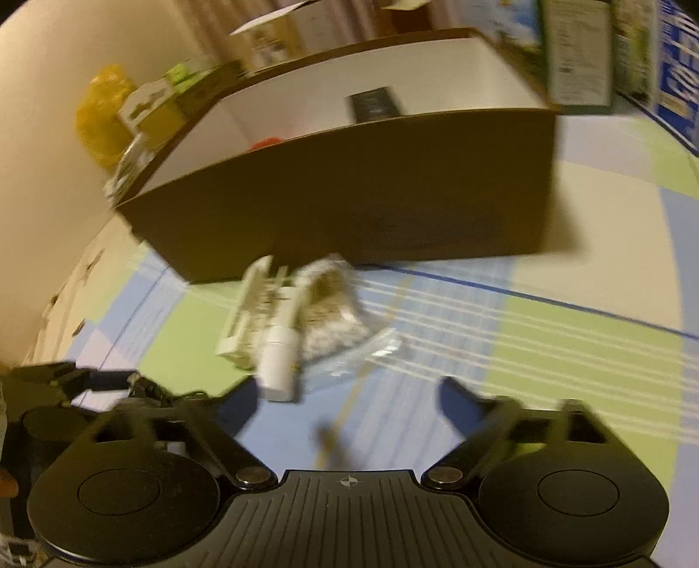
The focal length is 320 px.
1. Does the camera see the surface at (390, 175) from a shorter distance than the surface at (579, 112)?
Yes.
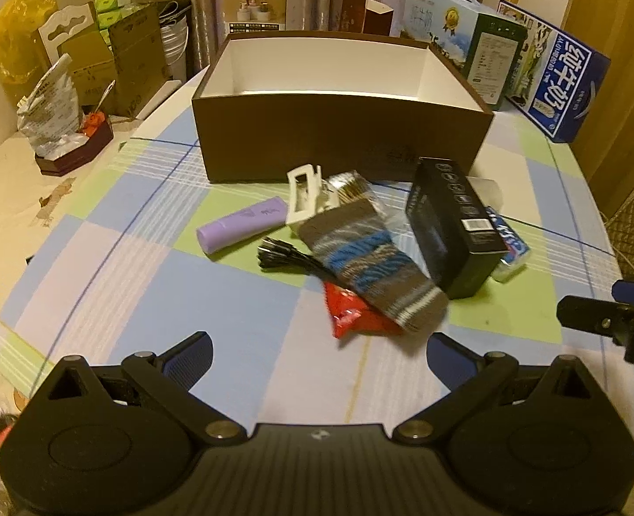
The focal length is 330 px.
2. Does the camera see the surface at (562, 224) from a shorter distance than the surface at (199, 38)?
Yes.
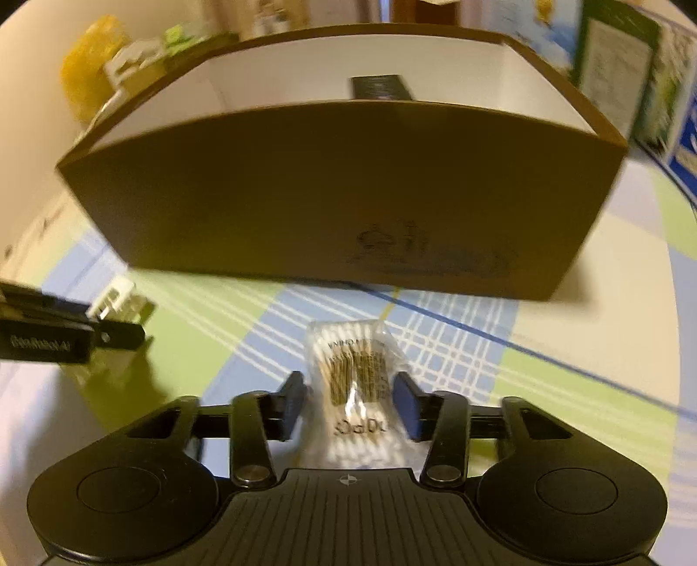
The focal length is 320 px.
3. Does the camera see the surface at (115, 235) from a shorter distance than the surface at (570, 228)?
No.
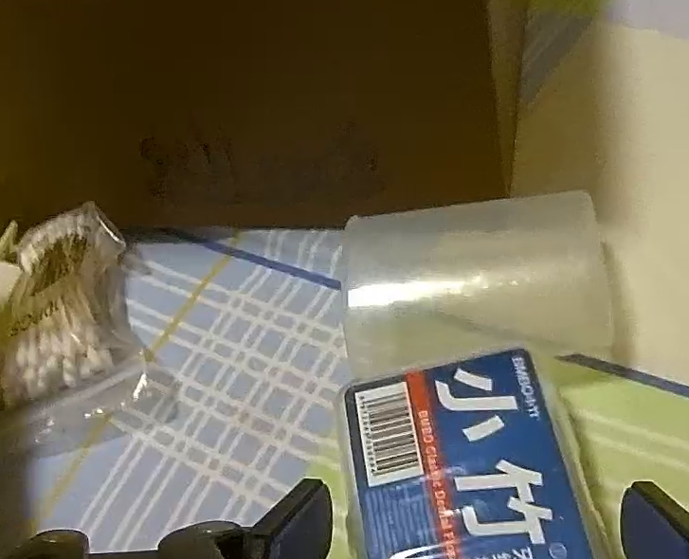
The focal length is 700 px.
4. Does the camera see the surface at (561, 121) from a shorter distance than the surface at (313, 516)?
No.
